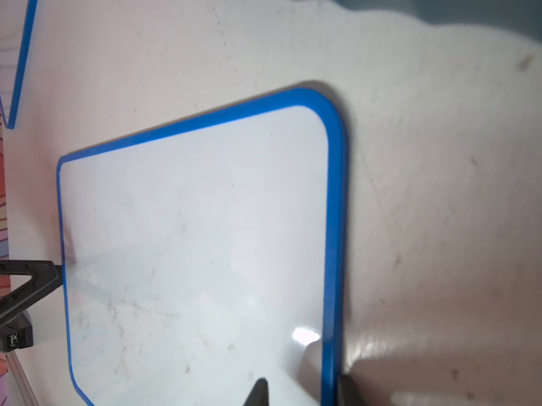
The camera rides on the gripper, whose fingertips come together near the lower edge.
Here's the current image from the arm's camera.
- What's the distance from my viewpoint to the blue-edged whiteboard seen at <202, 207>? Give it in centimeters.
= 13.7
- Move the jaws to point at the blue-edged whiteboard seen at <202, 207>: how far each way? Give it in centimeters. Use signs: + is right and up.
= -5.4, 4.0
